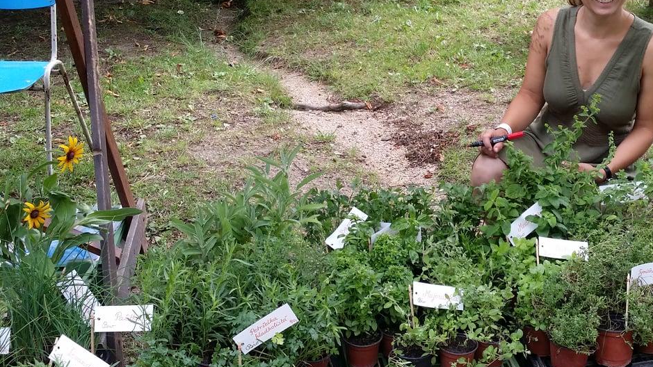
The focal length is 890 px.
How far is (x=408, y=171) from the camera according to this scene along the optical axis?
164 inches

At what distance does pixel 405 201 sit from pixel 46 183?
3.44 feet

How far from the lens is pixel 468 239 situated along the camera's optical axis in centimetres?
265

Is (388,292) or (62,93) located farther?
(62,93)

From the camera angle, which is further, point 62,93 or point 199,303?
point 62,93

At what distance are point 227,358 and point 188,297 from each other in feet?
0.58

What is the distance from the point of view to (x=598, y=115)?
9.87ft

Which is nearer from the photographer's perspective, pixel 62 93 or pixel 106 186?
pixel 106 186

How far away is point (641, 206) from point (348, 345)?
3.31 feet

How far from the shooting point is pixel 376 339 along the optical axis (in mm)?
2360

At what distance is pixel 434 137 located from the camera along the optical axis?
449 centimetres

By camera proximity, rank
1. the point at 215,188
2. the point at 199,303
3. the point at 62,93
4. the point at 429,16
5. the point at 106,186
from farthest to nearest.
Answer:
the point at 429,16
the point at 62,93
the point at 215,188
the point at 106,186
the point at 199,303

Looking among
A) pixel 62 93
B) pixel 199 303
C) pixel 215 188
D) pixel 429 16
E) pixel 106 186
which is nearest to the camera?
pixel 199 303

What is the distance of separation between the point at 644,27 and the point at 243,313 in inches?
67.8

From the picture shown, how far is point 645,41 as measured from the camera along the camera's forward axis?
294cm

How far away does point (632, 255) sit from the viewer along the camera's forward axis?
234 centimetres

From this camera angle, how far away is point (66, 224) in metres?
2.44

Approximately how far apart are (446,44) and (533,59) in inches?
104

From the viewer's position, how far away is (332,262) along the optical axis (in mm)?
2361

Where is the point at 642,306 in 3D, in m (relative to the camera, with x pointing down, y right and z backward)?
(0.32, 0.81, -2.25)

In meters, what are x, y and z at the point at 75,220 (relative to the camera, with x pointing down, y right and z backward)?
(0.10, -0.68, -2.47)

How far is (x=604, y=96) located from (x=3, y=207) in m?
1.93

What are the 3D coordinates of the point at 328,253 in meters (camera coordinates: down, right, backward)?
(0.20, 0.01, -2.53)
